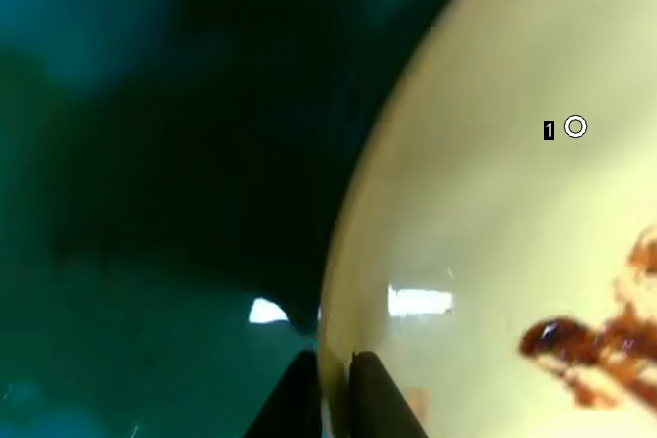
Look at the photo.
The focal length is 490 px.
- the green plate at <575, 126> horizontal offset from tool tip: 4.7 cm right.
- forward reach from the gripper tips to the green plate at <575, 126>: 2.0 cm.
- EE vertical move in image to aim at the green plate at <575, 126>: Up.
